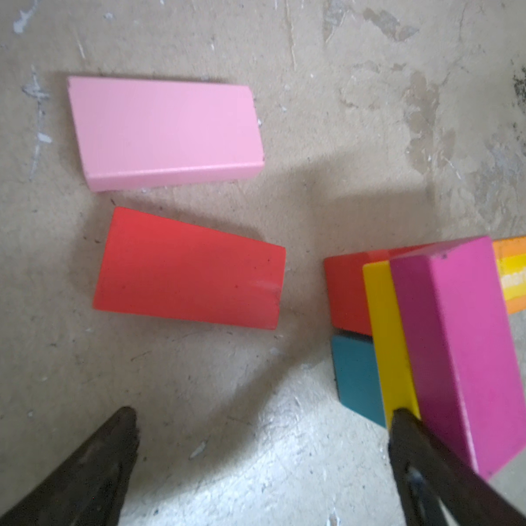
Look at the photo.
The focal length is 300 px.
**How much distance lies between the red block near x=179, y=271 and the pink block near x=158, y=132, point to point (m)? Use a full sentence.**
The estimated distance from the pink block near x=158, y=132 to the red block near x=179, y=271 is 0.043m.

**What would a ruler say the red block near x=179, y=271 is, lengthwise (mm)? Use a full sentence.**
Physically, the red block near x=179, y=271 is about 59mm in length.

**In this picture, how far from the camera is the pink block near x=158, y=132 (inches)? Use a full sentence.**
Measured from the camera, the pink block near x=158, y=132 is 3.8in away.

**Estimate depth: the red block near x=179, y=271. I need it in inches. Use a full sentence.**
The red block near x=179, y=271 has a depth from the camera of 3.8in.

